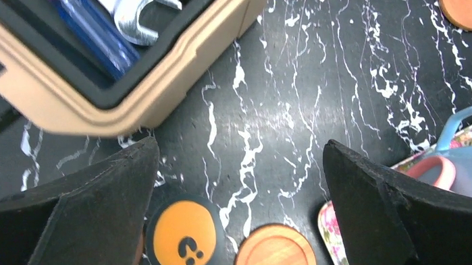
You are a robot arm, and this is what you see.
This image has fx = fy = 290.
If the gripper moves 500 mm in the direction it points, is it still short of the orange coaster at 469,2, or not? (Y/N) -> N
how much to nudge the hand left or right for the yellow-orange coaster at 276,247
Answer in a sentence. -> Taken left-right from the claw, the yellow-orange coaster at 276,247 is located 37 mm right.
Test item: indicate whether the orange coaster at 469,2 is located left or right of the gripper. Answer in a sentence. -> Measured against the claw, the orange coaster at 469,2 lies right.
